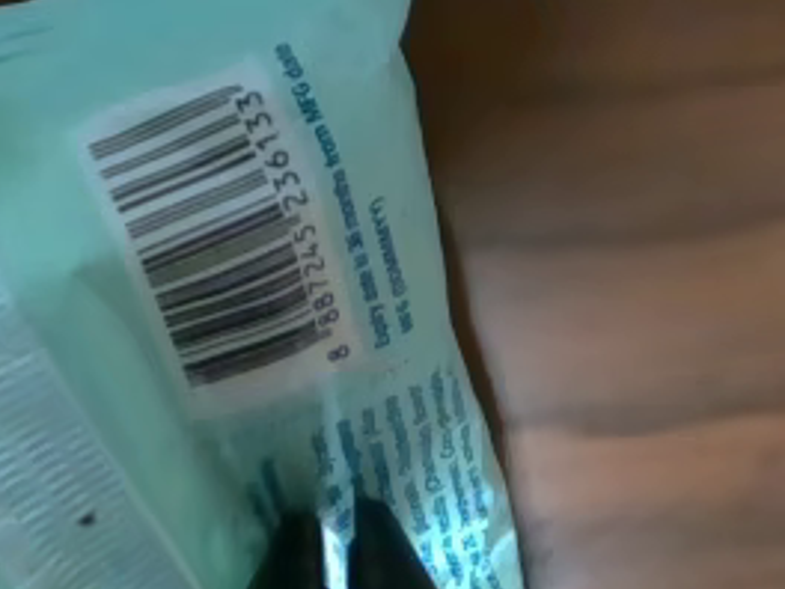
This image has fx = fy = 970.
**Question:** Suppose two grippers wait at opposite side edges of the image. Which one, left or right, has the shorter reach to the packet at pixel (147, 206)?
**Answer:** left

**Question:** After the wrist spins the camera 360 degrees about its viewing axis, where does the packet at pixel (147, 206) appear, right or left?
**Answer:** left

